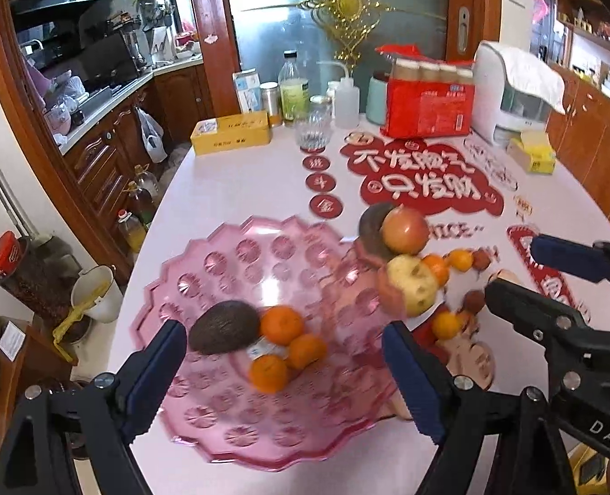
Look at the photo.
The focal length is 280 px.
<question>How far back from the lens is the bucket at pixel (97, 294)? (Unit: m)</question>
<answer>In camera coordinates, the bucket at pixel (97, 294) has a depth of 1.021m.</answer>
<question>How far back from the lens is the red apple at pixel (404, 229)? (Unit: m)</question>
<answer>In camera coordinates, the red apple at pixel (404, 229) has a depth of 0.348m.</answer>
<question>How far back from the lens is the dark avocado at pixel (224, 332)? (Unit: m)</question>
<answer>In camera coordinates, the dark avocado at pixel (224, 332) has a depth of 0.266m.</answer>
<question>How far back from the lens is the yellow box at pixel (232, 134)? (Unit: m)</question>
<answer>In camera coordinates, the yellow box at pixel (232, 134) has a depth of 0.582m.</answer>
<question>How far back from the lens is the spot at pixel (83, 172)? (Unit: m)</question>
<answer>In camera coordinates, the spot at pixel (83, 172) has a depth of 0.978m.</answer>
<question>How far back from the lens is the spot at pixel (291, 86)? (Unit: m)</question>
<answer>In camera coordinates, the spot at pixel (291, 86) has a depth of 0.583m.</answer>
